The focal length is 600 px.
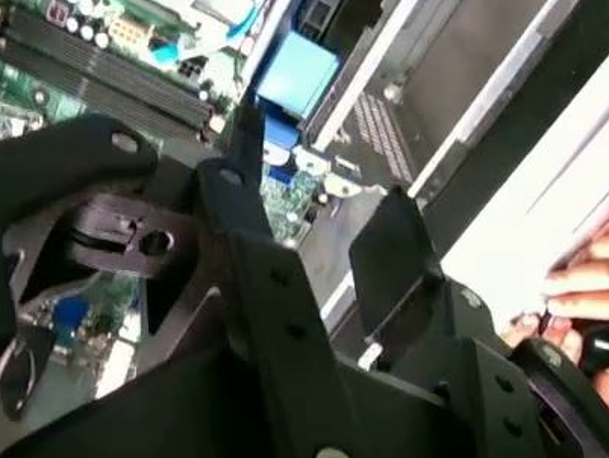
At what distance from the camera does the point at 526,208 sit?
43.6 centimetres

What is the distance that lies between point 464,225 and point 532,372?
12.5cm

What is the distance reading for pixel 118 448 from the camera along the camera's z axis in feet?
0.207

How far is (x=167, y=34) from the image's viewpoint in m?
0.348

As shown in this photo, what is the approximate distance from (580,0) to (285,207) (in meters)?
0.244

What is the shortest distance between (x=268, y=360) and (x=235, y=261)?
0.064ft

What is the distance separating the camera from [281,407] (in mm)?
69

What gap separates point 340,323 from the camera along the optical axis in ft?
0.866

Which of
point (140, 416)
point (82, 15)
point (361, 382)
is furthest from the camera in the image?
point (82, 15)

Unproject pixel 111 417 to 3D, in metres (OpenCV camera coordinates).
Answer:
(-0.021, 0.021, 0.066)

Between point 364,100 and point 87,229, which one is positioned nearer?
point 87,229

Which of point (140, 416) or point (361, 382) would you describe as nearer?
point (140, 416)

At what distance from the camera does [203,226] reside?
0.102m

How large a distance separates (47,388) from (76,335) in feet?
0.172

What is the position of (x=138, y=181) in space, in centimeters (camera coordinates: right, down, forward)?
(-2.9, -0.8, 10.3)

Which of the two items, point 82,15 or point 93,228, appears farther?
point 82,15

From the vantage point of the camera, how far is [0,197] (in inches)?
3.16

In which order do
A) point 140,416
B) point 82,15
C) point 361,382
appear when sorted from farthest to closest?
point 82,15
point 361,382
point 140,416

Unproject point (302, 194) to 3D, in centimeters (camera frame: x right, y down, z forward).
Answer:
(-0.2, -2.3, 40.6)

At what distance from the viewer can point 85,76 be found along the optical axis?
35.5cm

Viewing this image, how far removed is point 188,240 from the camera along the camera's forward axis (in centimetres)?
10.8

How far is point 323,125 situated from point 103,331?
29.8 centimetres

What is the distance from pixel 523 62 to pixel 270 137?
0.093 metres
